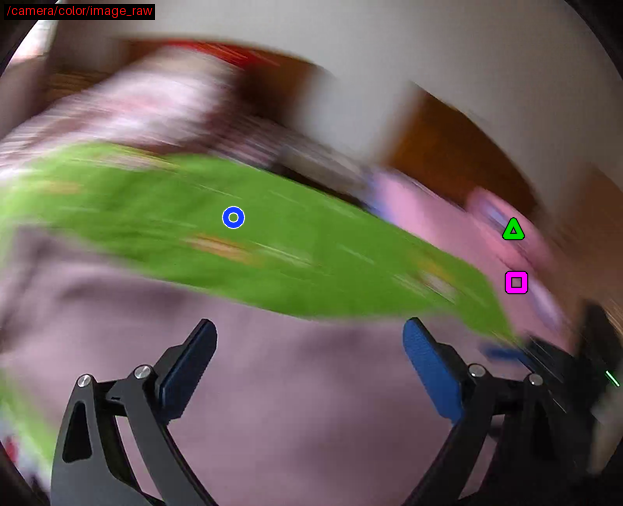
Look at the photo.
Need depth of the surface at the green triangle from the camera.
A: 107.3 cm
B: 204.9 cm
A: 107.3 cm
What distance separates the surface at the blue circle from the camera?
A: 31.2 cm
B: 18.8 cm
A: 31.2 cm
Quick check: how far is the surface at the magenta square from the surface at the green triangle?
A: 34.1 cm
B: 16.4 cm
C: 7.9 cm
A: 34.1 cm
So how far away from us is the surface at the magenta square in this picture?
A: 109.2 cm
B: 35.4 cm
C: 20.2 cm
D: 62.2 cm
A: 109.2 cm
